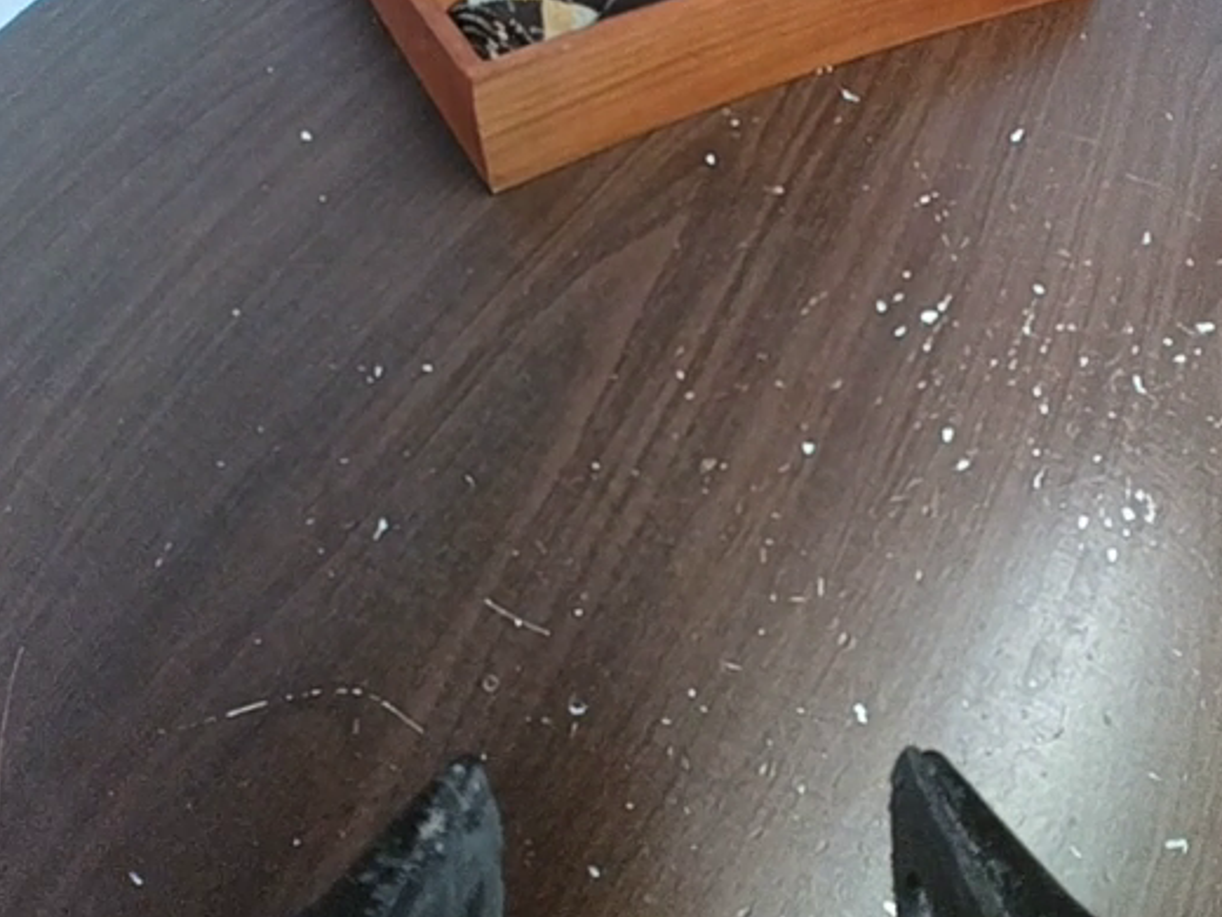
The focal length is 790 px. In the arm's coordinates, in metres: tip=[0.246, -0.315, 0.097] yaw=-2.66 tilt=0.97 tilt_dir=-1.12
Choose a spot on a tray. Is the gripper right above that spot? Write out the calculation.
Tray: pixel (715, 48)
Where the gripper would land: (679, 798)
Offset right in the picture ≈ 0.008 m
Offset up in the picture ≈ 0.223 m
Picture right, in the arm's axes = (cos(yaw), sin(yaw)) = (cos(-2.66), sin(-2.66)) = (-0.886, -0.463)
Picture up, in the arm's axes = (-sin(yaw), cos(yaw)) = (0.463, -0.886)
Move = offset right × picture right + offset up × picture up = 0.008 × (-0.886, -0.463) + 0.223 × (0.463, -0.886) = (0.096, -0.201) m
Goal = tip + move = (0.246, -0.315) + (0.096, -0.201) = (0.342, -0.516) m
Distance to move = √(0.096² + (-0.201)²) = 0.223 m
Lined up (within 0.02 m)? 0.223 ≥ 0.02, so no
